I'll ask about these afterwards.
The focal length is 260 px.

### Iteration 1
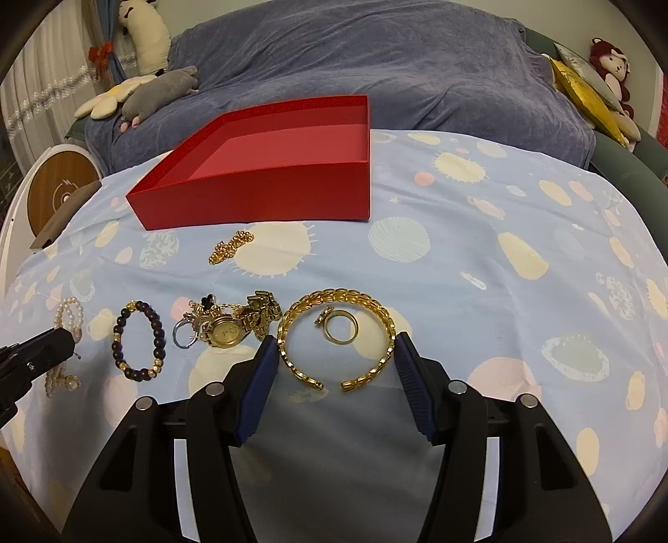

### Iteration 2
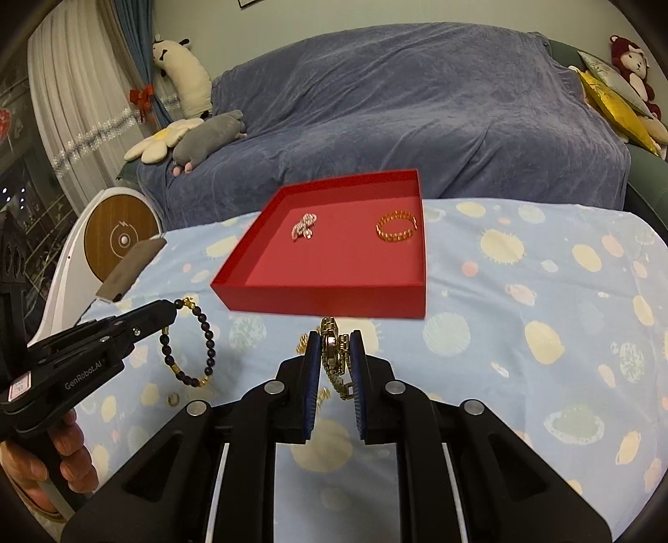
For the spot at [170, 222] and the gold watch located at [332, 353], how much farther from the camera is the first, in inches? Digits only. 39.1
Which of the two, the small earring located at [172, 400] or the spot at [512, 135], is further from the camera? spot at [512, 135]
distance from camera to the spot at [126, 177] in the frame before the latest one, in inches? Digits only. 13.7
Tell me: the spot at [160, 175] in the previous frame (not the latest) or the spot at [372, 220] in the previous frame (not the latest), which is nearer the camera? spot at [372, 220] in the previous frame (not the latest)
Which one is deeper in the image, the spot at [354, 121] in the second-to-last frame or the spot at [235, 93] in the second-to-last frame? spot at [235, 93] in the second-to-last frame
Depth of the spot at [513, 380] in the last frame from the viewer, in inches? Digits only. 6.5
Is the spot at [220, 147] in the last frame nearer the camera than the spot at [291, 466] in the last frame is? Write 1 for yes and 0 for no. 0
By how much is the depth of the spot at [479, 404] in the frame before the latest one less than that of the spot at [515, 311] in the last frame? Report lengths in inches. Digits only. 5.7
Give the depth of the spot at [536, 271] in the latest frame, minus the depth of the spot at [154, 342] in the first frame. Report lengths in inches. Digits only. 3.8
